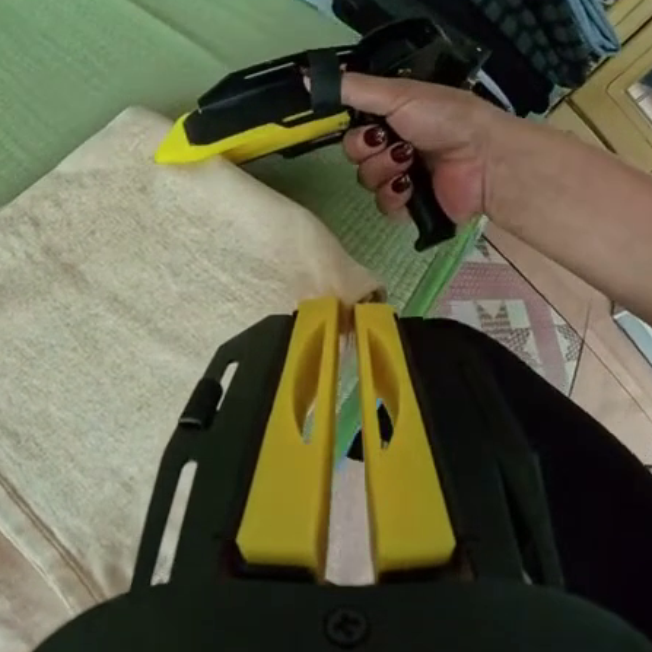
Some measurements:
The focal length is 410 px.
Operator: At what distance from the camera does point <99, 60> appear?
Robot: 282 mm
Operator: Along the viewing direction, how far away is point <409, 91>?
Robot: 186 mm
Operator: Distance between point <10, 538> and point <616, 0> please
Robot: 1451 mm
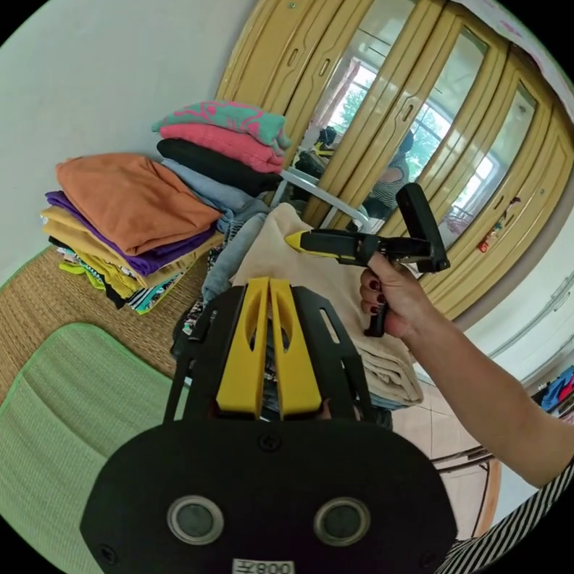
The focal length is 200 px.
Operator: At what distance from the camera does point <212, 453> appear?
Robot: 41 mm
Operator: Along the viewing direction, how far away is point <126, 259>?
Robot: 191 mm
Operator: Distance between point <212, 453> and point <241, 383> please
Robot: 28 mm
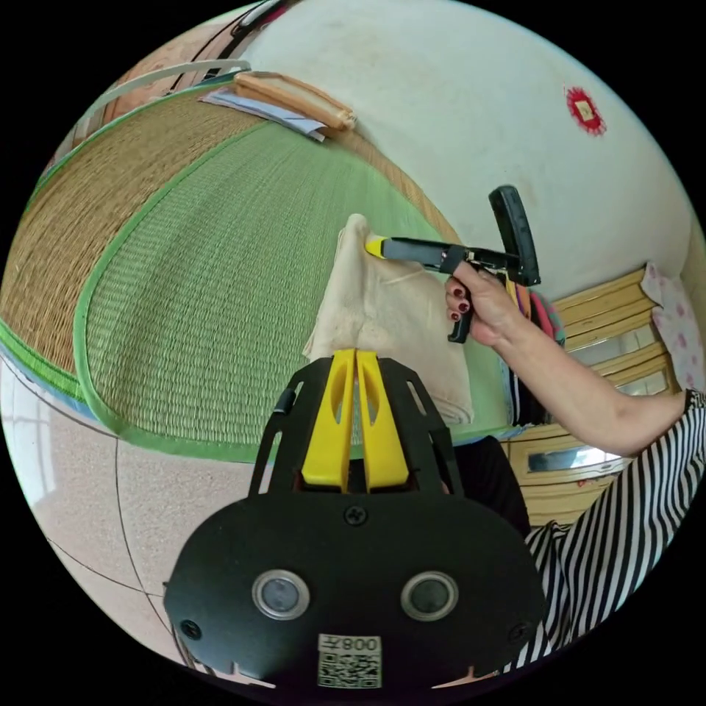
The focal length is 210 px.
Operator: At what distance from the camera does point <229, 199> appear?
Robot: 149 mm
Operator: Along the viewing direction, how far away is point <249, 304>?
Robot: 154 mm
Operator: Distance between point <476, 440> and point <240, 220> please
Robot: 569 mm
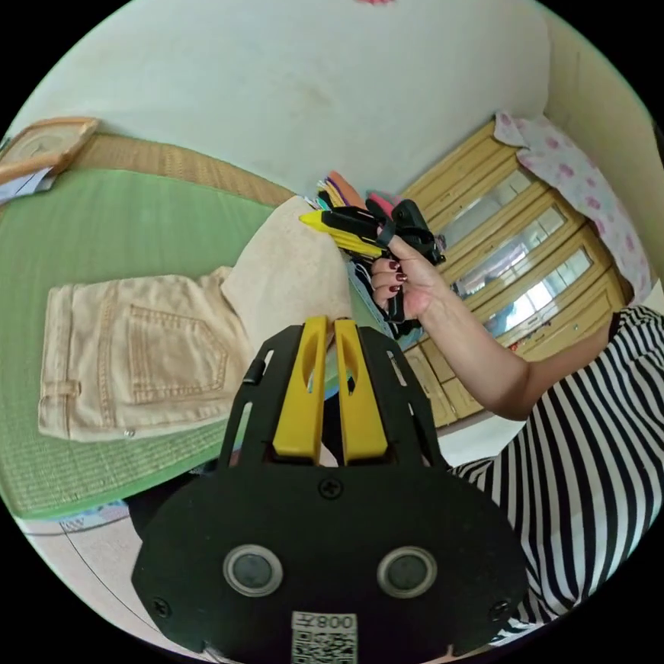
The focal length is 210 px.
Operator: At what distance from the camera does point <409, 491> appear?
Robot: 45 mm
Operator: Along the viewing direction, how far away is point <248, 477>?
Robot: 49 mm
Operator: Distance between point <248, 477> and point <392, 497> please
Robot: 39 mm
